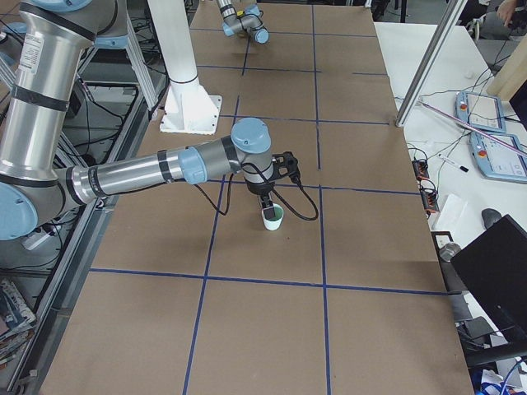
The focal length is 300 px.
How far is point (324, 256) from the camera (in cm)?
106.6
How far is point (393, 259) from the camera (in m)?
1.061
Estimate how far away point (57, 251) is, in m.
1.855
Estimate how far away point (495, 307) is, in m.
0.882
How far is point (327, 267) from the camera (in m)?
1.044
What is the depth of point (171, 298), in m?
0.985
